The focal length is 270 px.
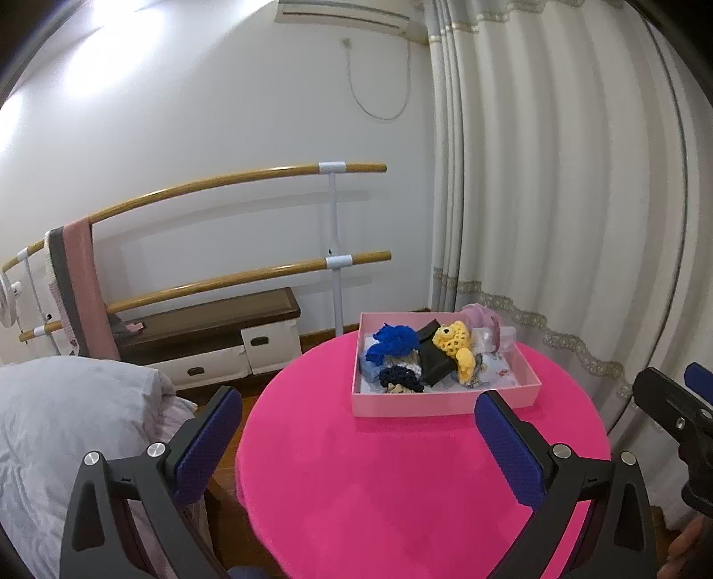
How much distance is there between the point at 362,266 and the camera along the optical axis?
5.947 ft

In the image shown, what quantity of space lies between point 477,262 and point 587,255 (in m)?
0.721

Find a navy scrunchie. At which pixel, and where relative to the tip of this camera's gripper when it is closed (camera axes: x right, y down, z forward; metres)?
(401, 379), offset (0.068, 0.073, 0.294)

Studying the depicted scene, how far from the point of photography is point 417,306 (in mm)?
2112

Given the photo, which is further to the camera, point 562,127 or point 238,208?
point 238,208

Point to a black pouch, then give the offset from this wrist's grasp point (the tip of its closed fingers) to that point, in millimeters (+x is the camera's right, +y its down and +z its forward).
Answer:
(435, 363), offset (124, 53, 307)

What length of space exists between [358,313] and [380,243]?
502mm

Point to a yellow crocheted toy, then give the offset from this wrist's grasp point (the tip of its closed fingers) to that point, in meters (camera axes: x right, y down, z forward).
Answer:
[457, 341], offset (0.156, 0.015, 0.291)

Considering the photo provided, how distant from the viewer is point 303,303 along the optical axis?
1.748 metres

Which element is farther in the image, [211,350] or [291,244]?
[291,244]

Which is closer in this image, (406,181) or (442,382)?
(442,382)

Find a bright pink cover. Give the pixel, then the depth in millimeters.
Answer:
(401,481), 292 millimeters

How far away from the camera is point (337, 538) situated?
0.227 meters

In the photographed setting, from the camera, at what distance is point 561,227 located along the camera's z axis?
91.9 cm

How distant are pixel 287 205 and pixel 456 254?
100.4 cm

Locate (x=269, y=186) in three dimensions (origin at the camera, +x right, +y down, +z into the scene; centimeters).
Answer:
(-48.1, -66.8, 138.0)

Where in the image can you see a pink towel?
[85,285]

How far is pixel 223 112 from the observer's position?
108.5 centimetres

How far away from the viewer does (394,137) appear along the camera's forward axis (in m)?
1.487

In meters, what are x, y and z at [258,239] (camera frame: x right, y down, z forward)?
(-0.557, -0.390, 1.484)

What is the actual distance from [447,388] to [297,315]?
1063 mm

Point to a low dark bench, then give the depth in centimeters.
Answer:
(210, 325), 126.3 centimeters

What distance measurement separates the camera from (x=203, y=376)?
1.326m
